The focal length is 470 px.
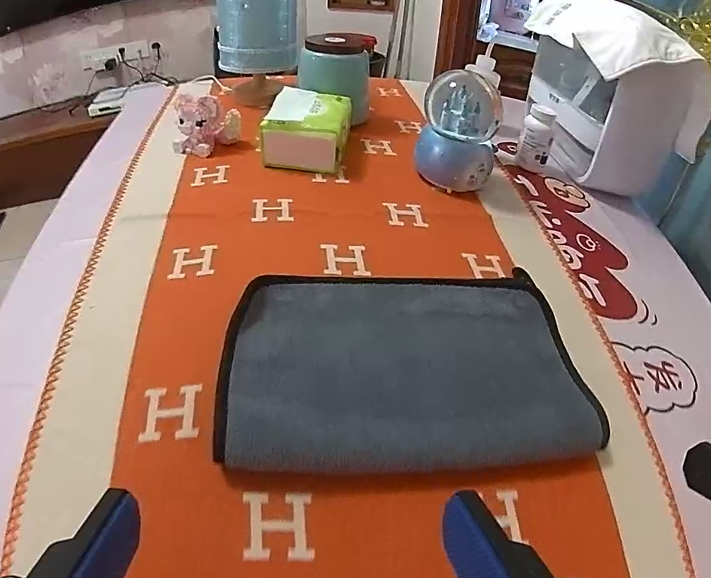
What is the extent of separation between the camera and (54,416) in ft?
0.976

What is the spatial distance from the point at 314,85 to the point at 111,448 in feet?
1.831

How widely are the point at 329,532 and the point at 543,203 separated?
1.694 ft

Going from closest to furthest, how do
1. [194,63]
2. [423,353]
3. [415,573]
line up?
1. [415,573]
2. [423,353]
3. [194,63]

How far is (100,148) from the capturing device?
0.631m

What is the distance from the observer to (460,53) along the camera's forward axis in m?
1.507

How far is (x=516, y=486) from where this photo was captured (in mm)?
300

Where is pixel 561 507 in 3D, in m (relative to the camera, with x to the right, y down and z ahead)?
(0.157, 0.150, 0.290)

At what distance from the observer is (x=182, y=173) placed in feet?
1.855

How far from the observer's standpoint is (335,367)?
34.5 cm

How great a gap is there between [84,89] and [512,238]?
218.5 centimetres

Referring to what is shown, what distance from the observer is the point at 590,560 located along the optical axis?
0.855 ft

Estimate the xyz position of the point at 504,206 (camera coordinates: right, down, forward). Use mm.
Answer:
(192, -111, 574)

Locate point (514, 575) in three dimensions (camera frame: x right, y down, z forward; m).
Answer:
(0.033, 0.053, 0.074)

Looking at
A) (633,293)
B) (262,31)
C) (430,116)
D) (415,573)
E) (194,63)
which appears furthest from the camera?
(194,63)

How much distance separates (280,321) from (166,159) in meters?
0.364

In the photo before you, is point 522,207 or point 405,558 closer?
point 405,558

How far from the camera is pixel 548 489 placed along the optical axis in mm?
301

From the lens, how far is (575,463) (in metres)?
0.319

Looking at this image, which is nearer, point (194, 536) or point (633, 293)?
point (194, 536)

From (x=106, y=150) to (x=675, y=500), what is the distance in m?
0.830

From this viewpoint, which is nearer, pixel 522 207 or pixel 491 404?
pixel 491 404

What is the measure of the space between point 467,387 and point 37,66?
2.395 meters
